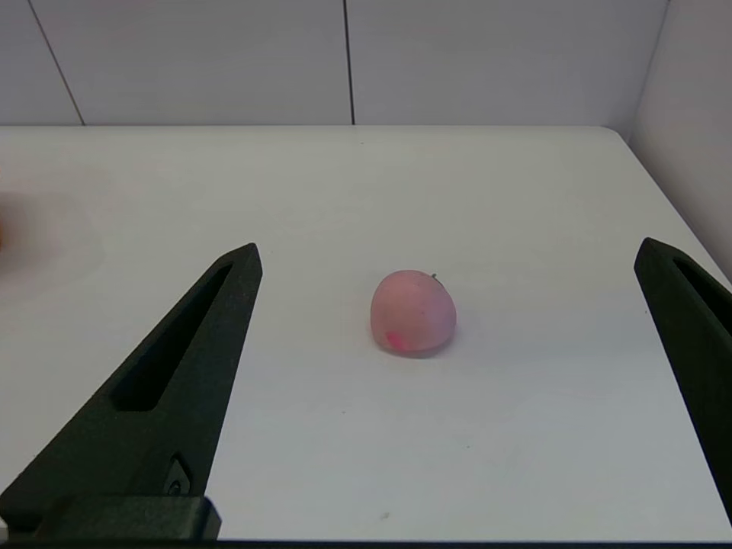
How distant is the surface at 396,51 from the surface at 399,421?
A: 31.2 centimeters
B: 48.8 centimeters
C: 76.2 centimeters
B
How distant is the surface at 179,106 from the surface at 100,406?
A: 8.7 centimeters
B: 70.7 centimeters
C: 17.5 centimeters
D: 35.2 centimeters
B
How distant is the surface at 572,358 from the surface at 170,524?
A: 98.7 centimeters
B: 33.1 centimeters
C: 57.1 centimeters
B
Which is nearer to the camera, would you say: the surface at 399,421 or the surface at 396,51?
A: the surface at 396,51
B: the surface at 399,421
B
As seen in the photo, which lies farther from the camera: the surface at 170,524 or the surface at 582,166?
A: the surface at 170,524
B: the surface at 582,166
B
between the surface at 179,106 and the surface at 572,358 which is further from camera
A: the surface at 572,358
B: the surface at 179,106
B
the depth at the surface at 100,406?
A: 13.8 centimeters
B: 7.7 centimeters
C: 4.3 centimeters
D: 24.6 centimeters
B
